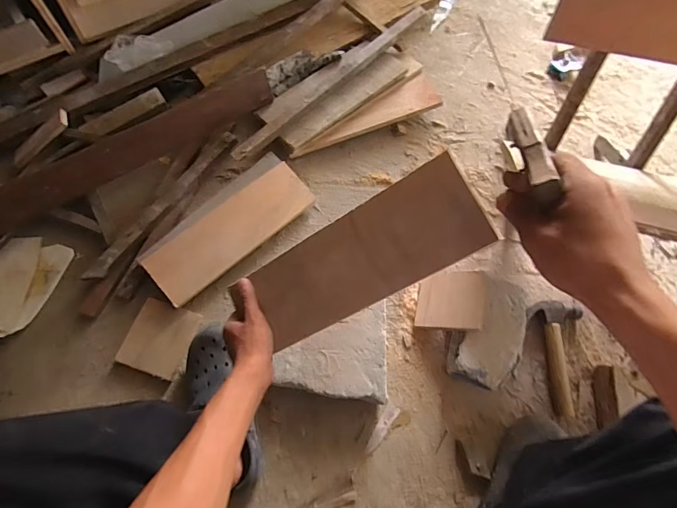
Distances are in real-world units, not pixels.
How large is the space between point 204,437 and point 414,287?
520mm

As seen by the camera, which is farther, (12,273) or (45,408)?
(12,273)

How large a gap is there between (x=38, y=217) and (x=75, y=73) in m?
0.379

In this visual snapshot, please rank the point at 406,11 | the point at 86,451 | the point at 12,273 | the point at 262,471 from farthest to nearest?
1. the point at 406,11
2. the point at 12,273
3. the point at 262,471
4. the point at 86,451

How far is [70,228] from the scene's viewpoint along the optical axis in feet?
2.732

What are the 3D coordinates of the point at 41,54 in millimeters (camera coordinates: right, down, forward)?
(-656, -440, 871)

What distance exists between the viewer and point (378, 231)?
47.2 centimetres

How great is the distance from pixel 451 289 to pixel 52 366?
74.3 centimetres

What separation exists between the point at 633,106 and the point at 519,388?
0.752 m

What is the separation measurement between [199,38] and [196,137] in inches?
10.93

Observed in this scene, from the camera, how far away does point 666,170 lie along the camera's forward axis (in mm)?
958

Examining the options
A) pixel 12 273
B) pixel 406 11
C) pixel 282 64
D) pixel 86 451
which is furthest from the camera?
pixel 406 11

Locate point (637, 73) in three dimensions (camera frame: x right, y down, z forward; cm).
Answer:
(75.8, -45.8, 104.5)

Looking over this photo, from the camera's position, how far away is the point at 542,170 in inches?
12.51

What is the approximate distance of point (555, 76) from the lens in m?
1.018

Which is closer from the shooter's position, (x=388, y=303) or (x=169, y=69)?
(x=388, y=303)

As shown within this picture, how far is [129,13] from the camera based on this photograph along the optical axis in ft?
3.173

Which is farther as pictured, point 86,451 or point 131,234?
point 131,234

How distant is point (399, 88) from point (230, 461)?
854mm

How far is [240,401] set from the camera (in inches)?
17.44

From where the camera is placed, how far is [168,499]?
1.114ft

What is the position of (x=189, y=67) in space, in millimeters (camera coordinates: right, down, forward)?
(-351, -440, 938)

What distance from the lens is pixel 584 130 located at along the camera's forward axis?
980mm
